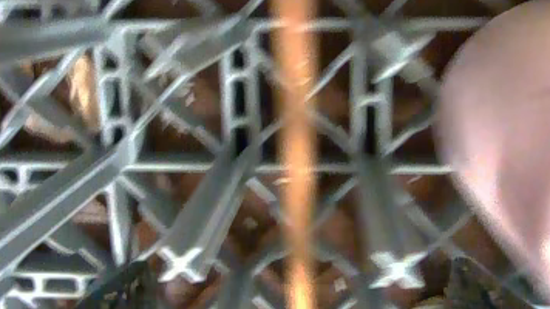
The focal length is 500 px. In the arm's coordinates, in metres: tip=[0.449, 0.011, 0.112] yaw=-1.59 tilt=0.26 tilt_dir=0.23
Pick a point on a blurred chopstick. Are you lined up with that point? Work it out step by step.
Blurred chopstick: at (297, 110)
Where the gripper would land: (320, 142)
Error right in the picture ~ -0.009 m
Error up in the picture ~ 0.014 m
Picture right, in the arm's axes = (cos(yaw), sin(yaw)) = (cos(-1.59), sin(-1.59)) = (-0.019, -1.000)
Picture up, in the arm's axes = (-sin(yaw), cos(yaw)) = (1.000, -0.019)
Move = error right * picture right + error up * picture up = -0.009 * (-0.019, -1.000) + 0.014 * (1.000, -0.019) = (0.014, 0.009) m
New position = tip + move = (0.449, 0.011) + (0.014, 0.009) = (0.463, 0.020) m
Distance to move = sqrt(0.014**2 + 0.009**2) = 0.017 m
Lined up (within 0.02 m)? 0.017 < 0.02, so yes
